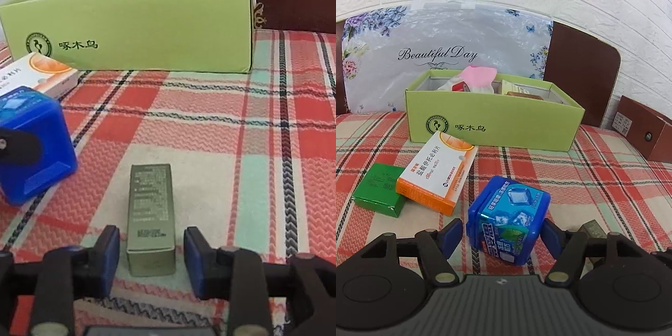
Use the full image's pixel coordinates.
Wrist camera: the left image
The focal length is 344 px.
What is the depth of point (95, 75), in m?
0.353
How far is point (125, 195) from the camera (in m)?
0.208
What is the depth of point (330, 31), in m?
0.403
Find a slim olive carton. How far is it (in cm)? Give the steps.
Location: (151, 215)
Endpoints: (127, 220), (174, 220)
Apparent size = 174 - 127 = 47 px
Physical size ~ 2.0 cm
Depth = focal length * physical size / apparent size = 344 * 2.0 / 47 = 14.6 cm
